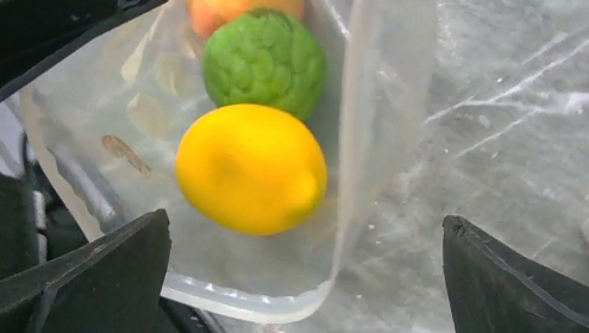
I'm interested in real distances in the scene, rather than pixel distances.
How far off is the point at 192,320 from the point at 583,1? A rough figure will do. 13 inches.
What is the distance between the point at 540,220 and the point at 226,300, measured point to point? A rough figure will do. 8 inches.
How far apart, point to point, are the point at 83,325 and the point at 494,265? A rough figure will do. 3 inches.
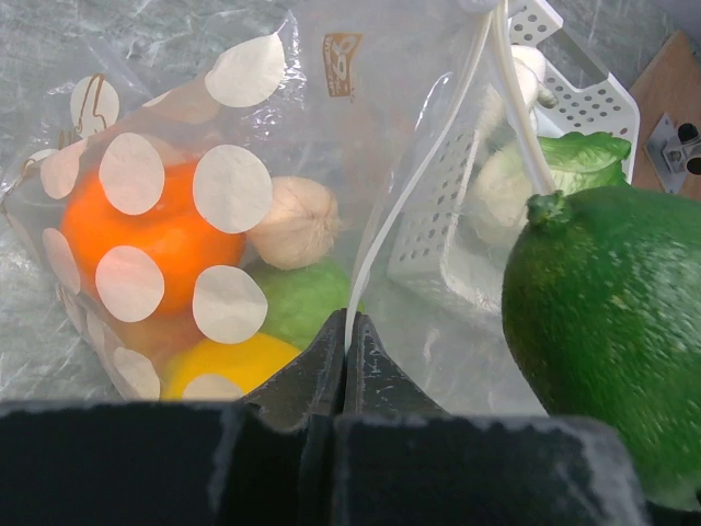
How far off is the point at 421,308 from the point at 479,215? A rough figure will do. 4 inches.
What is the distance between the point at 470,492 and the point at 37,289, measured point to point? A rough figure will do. 12 inches.
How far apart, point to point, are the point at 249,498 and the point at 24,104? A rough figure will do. 13 inches.
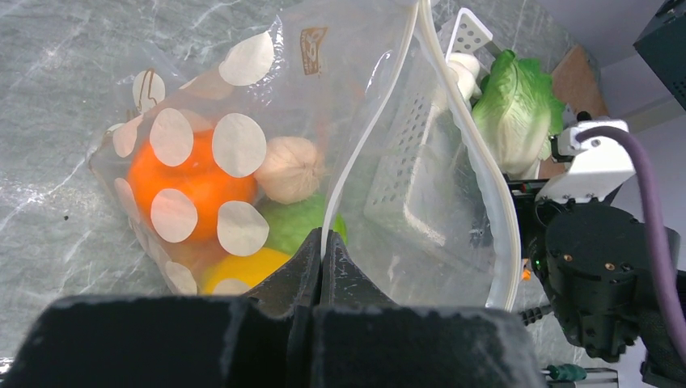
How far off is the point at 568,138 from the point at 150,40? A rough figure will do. 14 inches.
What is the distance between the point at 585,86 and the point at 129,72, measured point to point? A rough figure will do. 34 inches.
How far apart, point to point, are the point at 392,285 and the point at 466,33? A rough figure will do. 13 inches.
